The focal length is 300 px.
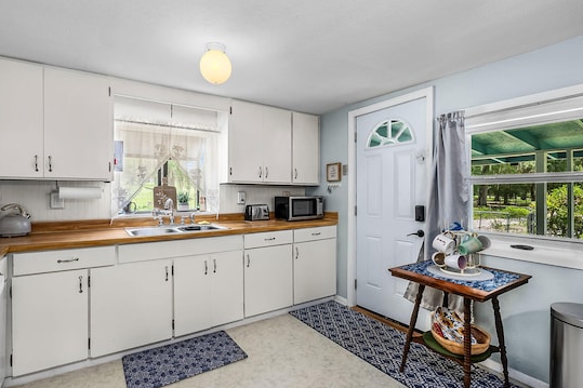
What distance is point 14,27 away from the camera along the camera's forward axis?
6.02ft

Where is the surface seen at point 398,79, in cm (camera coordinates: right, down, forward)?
(95, -102, 271)

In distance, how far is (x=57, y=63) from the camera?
2315mm

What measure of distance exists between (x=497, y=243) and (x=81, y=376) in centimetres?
318

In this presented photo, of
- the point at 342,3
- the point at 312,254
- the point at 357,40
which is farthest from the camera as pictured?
the point at 312,254

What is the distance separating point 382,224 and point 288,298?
4.15 feet

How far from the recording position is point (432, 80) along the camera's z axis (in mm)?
2713

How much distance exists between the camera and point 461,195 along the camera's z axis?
2433mm

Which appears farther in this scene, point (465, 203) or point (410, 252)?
point (410, 252)

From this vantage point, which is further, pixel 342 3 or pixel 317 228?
pixel 317 228

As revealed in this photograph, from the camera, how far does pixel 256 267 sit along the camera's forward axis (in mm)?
3004

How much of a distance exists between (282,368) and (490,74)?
2717mm

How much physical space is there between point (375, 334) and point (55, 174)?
300 cm

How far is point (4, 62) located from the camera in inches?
85.5

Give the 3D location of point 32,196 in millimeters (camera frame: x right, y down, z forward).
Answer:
(-2141, 19, 2487)

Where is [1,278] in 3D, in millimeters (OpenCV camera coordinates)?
(-1507, 439, 1555)

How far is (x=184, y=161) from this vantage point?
320cm

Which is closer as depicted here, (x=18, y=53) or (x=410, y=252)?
(x=18, y=53)

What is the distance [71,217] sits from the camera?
2623 millimetres

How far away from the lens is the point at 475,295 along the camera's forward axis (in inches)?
67.3

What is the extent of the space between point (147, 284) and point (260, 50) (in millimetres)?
1990

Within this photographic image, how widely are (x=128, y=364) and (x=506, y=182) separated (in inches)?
124

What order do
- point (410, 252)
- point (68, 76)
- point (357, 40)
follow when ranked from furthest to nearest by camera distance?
point (410, 252) → point (68, 76) → point (357, 40)
